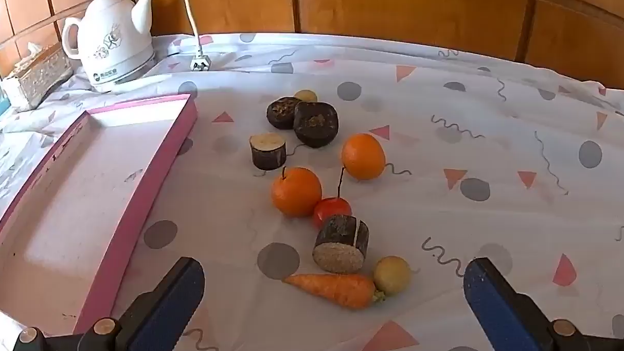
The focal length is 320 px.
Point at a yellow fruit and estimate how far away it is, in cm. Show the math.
Pixel: (392, 274)
Edge pixels: (374, 284), (409, 265)
Span in pixels = √((409 − 374)² + (284 − 265)²) = 40 px
True span ≈ 2.6 cm
Depth = focal length × true span ÷ span in pixels = 320 × 2.6 ÷ 40 = 20.8 cm
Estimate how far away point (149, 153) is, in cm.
30.7
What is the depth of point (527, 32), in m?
0.423
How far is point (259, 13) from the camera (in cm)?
50.8
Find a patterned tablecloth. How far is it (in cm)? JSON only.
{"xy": [546, 217], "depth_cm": 24.5}
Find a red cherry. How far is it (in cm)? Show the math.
Pixel: (333, 210)
Edge pixels: (312, 217), (348, 201)
Span in pixels = √((348 − 312)² + (217 − 201)²) = 39 px
True span ≈ 2.9 cm
Depth = focal length × true span ÷ span in pixels = 320 × 2.9 ÷ 39 = 23.8 cm
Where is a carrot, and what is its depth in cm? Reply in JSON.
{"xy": [333, 288], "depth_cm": 18.9}
